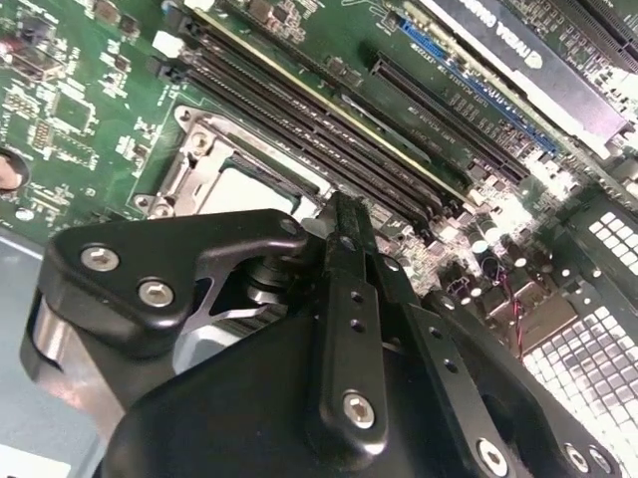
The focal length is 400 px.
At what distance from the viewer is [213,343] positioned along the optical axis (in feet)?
0.858

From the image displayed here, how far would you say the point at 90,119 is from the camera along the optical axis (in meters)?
0.189

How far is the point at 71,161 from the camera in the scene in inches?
7.95

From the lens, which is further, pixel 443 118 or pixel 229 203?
pixel 229 203

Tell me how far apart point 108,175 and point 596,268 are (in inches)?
10.09

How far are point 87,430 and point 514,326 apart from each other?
231 mm

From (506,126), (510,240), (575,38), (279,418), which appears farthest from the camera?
(510,240)

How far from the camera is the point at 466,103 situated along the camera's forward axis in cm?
17.8

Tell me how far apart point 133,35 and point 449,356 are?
0.579 feet

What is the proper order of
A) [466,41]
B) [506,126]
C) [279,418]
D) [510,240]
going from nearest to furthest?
[279,418] → [466,41] → [506,126] → [510,240]

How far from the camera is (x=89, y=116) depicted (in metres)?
0.188

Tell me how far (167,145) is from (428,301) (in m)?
0.147

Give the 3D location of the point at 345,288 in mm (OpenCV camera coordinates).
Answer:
(7, 12, 93)

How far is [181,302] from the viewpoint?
0.071m

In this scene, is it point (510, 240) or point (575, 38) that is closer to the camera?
point (575, 38)

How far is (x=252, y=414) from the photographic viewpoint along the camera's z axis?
0.062 meters

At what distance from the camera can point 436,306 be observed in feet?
0.375

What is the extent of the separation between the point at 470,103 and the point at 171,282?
15.8 cm

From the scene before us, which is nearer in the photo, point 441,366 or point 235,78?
point 441,366

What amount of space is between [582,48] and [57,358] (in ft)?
0.689

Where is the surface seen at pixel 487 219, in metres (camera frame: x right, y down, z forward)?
(0.091, -0.009, 0.211)

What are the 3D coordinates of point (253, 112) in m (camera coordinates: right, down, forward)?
(-0.029, -0.057, 0.179)

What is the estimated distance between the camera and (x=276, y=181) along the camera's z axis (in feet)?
0.659
